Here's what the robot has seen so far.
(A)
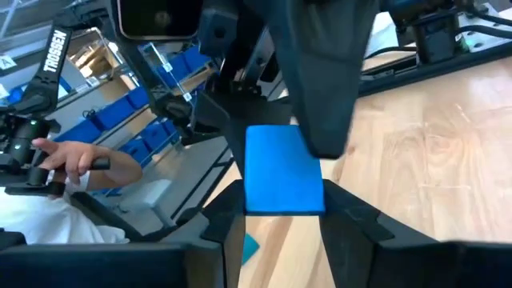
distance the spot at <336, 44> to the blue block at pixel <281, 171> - 48 mm.
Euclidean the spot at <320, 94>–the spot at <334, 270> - 58 mm.
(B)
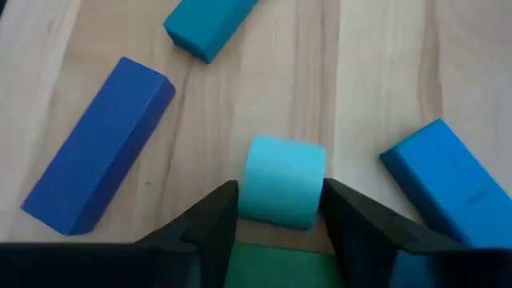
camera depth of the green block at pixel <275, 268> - 85 mm.
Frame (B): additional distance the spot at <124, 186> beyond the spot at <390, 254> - 45 mm.
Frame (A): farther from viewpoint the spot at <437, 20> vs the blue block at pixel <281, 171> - The spot at <437, 20>.
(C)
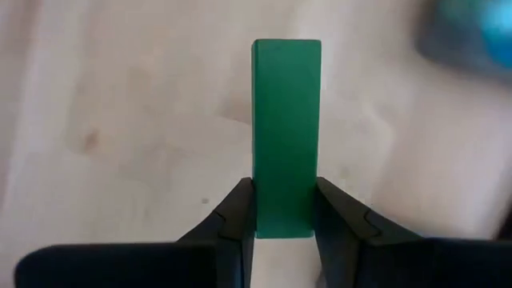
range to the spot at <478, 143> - 283 mm.
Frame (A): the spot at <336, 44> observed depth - 85 mm.
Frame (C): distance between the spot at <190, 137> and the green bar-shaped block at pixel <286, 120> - 188 mm.
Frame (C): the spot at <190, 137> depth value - 263 mm.
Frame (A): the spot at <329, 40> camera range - 84 mm.
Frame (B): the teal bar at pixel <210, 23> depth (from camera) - 108 mm.
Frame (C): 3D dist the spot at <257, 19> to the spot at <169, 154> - 159 mm.
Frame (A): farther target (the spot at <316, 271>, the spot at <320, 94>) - The spot at <316, 271>.
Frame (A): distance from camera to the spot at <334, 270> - 85 mm.
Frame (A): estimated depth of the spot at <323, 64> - 82 mm.
